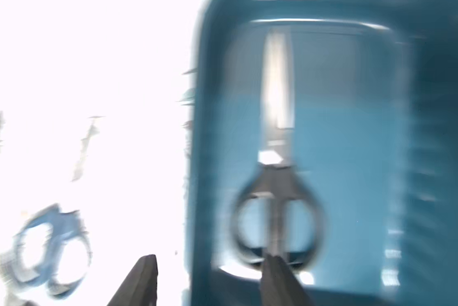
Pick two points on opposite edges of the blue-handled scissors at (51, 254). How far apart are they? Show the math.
True size ≈ 6.5 cm
Edge pixels: (42, 284), (65, 211)
Size in the image = sqrt((65 - 42)^2 + (284 - 211)^2) = 77 px
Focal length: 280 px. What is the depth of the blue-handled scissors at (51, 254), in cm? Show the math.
Distance = focal length * true size / size in the image = 280 * 6.5 / 77 = 23.6 cm
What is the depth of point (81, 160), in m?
0.24
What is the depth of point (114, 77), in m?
0.23
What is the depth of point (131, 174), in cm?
23.2
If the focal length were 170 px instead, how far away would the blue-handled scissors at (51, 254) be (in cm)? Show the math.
Distance = focal length * true size / size in the image = 170 * 6.5 / 77 = 14.4 cm
